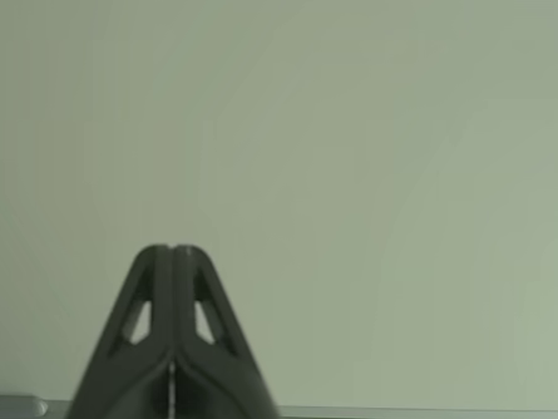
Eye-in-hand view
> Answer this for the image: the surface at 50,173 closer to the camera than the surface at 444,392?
yep
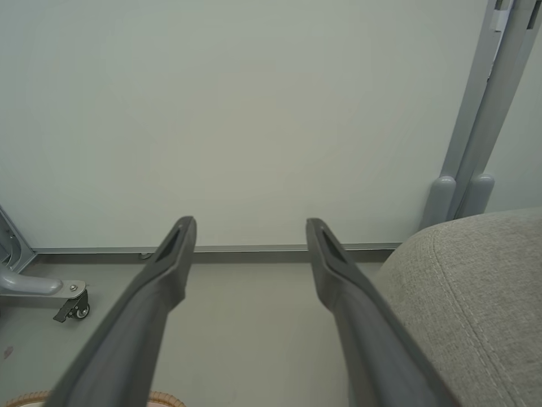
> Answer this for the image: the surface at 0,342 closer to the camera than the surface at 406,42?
nope
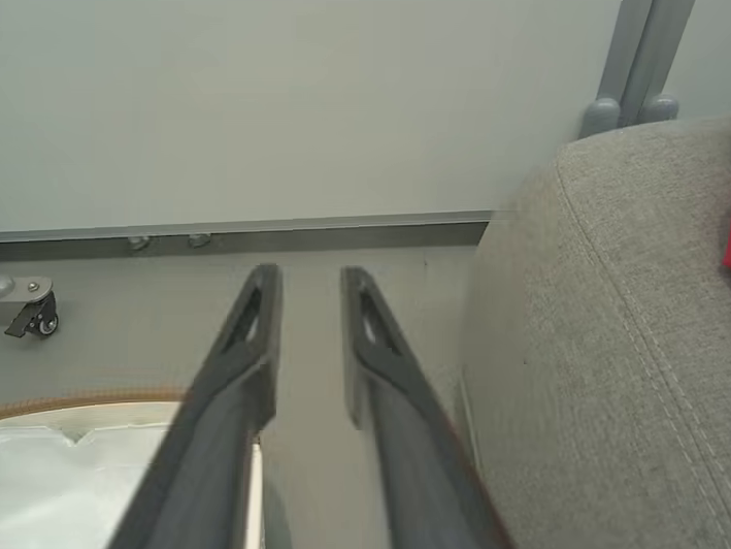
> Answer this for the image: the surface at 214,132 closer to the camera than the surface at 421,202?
yep
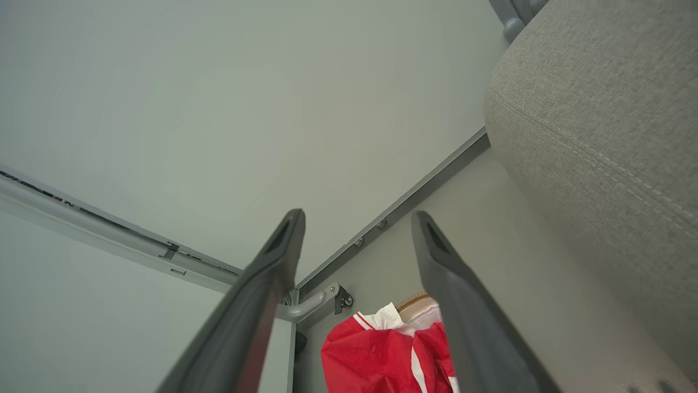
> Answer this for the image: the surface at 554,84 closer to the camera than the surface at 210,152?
yep
